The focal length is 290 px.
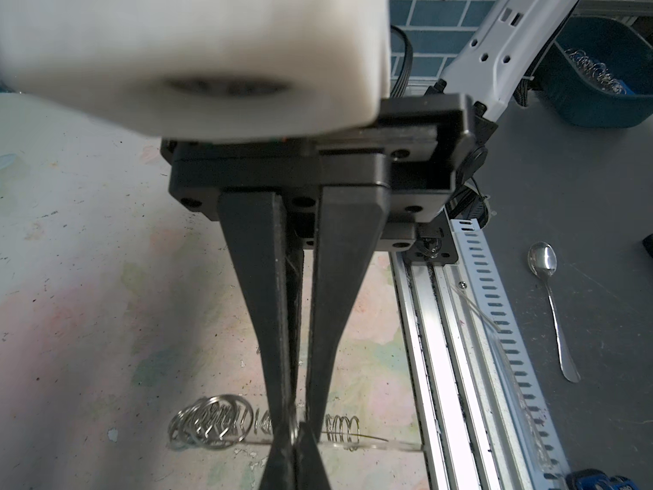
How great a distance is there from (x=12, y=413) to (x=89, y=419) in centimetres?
7.7

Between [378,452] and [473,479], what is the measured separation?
9.1 cm

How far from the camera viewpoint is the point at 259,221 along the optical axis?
0.298ft

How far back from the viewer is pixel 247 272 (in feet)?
0.309

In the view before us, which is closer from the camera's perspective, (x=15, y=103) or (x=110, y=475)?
(x=110, y=475)

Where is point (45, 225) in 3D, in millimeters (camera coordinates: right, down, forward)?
(-382, -26, 353)

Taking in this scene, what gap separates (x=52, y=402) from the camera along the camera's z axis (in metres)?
0.252

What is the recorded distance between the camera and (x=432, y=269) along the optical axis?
15.66 inches

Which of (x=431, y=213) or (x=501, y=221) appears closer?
(x=431, y=213)

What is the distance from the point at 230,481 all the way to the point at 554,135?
2.283 feet

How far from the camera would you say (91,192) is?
1.277 ft

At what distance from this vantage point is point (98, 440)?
0.243 metres

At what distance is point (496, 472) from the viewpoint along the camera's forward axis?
287mm

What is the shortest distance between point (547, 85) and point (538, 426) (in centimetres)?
58.7

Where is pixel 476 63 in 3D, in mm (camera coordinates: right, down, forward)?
(140, -162, 308)

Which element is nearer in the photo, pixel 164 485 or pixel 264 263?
pixel 264 263

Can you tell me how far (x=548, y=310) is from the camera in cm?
38.6

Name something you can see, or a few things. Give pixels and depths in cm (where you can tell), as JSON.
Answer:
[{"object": "spoon", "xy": [551, 307], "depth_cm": 38.7}, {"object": "silver rings", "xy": [210, 421]}, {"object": "blue bin", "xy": [614, 74], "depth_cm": 66.9}]
